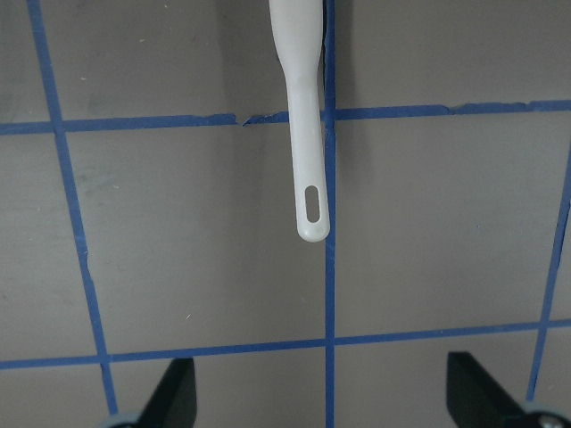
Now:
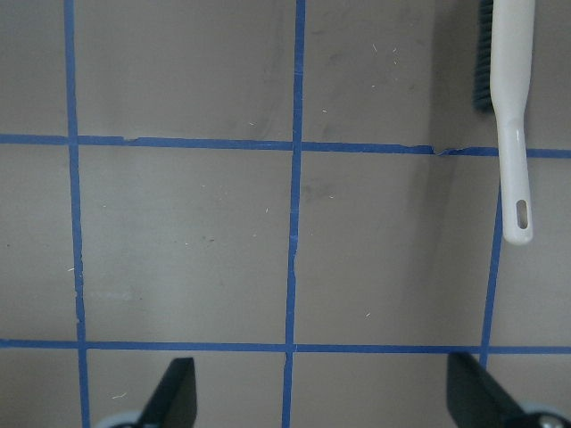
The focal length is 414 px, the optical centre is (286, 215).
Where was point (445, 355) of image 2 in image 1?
[286, 351]
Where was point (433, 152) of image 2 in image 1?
[234, 121]
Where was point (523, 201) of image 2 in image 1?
[313, 188]
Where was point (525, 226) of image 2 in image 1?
[316, 219]
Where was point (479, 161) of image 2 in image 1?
hidden
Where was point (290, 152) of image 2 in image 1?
[51, 135]
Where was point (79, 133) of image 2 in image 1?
out of view
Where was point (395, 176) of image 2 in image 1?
[192, 154]
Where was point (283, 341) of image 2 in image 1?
[94, 353]
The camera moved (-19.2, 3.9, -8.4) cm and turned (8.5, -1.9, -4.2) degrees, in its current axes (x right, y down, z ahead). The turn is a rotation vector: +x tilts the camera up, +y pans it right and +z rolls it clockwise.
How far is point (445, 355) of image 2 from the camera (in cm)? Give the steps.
In image 1: (286, 351)
Lens distortion: small
With the camera's turn undone = (286, 351) rotated by (-8.5, 1.9, 4.2) degrees = (287, 423)
Disparity in x = 287 - 445 = -158 px
Pixels from centre = 287 - 286 = 1 px
Depth = (focal length * move right - pixels from centre * move ahead) / disparity = (414 * (-19.2) - 1 * (-8.4)) / (-158) = (-7948.8 - (-8.4)) / (-158) = -7940.4 / (-158) = 50.3 cm
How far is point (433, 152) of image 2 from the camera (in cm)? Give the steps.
In image 1: (234, 121)
Lens distortion: small
With the camera's turn undone = (234, 121) rotated by (-8.5, 1.9, 4.2) degrees = (254, 181)
Disparity in x = 254 - 433 = -179 px
Pixels from centre = 254 - 286 = -32 px
Depth = (focal length * move right - pixels from centre * move ahead) / disparity = (414 * (-19.2) - (-32) * (-8.4)) / (-179) = (-7948.8 - 268.8) / (-179) = -8217.6 / (-179) = 45.9 cm
